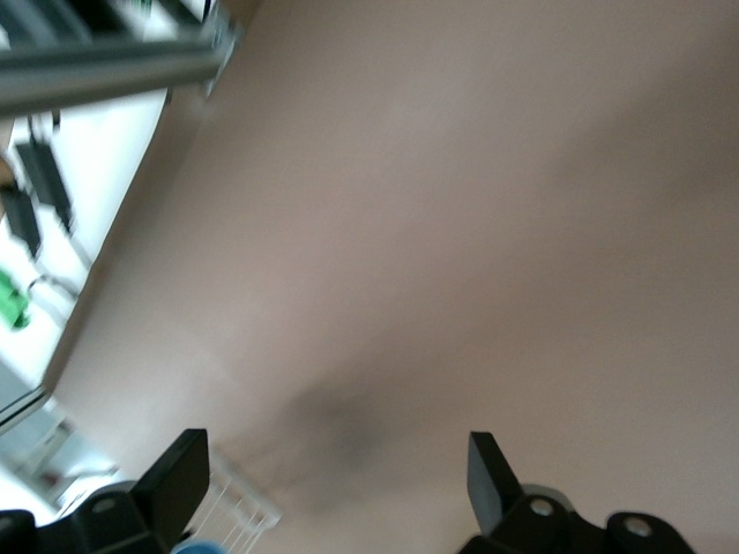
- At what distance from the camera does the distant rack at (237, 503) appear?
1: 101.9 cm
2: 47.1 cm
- 1
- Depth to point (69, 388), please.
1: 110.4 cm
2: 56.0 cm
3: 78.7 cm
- 1
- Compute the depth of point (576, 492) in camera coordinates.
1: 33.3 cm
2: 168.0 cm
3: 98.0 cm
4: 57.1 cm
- 4
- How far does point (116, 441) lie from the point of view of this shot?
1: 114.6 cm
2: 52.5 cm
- 1
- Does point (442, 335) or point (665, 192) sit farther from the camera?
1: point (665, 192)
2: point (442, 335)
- 2
